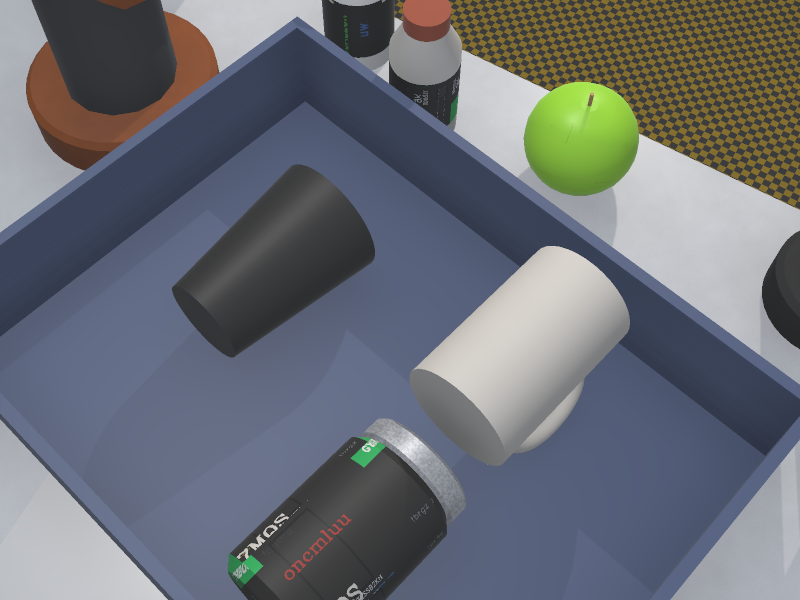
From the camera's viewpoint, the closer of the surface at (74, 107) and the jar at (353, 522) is the jar at (353, 522).
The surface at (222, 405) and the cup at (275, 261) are 96 millimeters apart.
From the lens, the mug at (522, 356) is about 522 millimeters away.
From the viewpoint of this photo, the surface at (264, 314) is 587 millimeters away.
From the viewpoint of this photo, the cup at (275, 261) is 584 millimeters away.
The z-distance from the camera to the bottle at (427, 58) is 645 millimeters.
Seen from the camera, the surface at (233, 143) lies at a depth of 695 millimeters.
